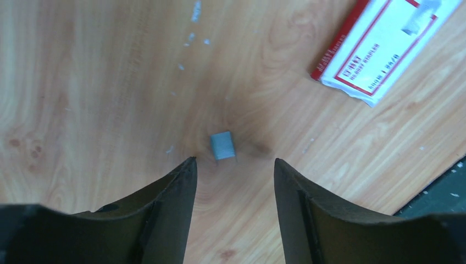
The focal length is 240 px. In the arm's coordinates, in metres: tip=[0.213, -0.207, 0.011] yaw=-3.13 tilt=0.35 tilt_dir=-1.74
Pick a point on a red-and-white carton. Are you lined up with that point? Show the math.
Red-and-white carton: pixel (385, 44)
Spot straight below the gripper: (234, 157)
Offset right in the picture: about 0.069 m
Offset up in the picture: about 0.072 m
Picture right, in the arm's axes = (cos(yaw), sin(yaw)) = (cos(-3.13), sin(-3.13)) = (-1.000, -0.012)
Picture up, in the arm's axes = (-sin(yaw), cos(yaw)) = (0.012, -1.000)
Move = offset right * picture right + offset up * picture up = 0.069 * (-1.000, -0.012) + 0.072 * (0.012, -1.000) = (-0.068, -0.073) m
New position = tip + move = (0.213, -0.207) + (-0.068, -0.073) = (0.145, -0.280) m
Length of the move = sqrt((-0.068)^2 + (-0.073)^2) = 0.100 m
Lined up (within 0.02 m)? 0.100 >= 0.02, so no
